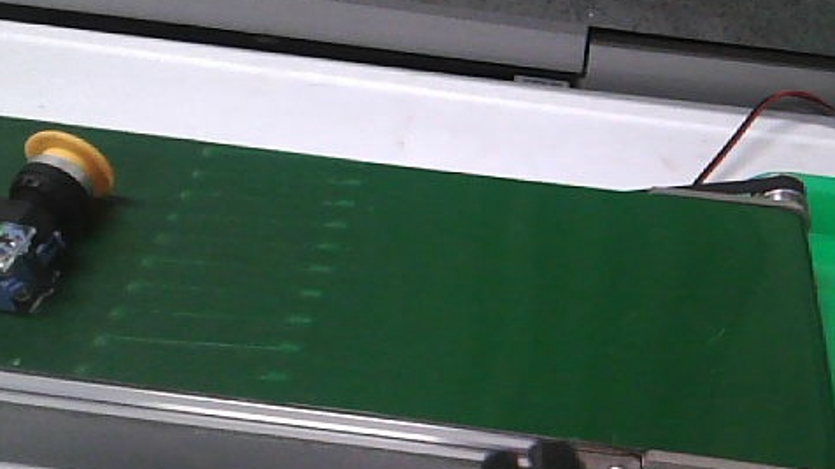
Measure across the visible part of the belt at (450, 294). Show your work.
Physical size ≈ 32.3 cm
Edge pixels: (77, 247), (824, 342)
Size in the image = √((824 − 77)² + (342 − 247)²) = 753 px
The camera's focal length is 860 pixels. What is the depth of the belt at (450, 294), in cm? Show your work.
Distance from the camera = focal length × physical size ÷ size in the image = 860 × 32.3 ÷ 753 = 36.9 cm
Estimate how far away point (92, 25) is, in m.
0.617
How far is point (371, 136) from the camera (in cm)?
55.4
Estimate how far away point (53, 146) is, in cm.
37.9
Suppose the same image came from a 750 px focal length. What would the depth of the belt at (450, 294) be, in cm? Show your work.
Distance from the camera = focal length × physical size ÷ size in the image = 750 × 32.3 ÷ 753 = 32.2 cm
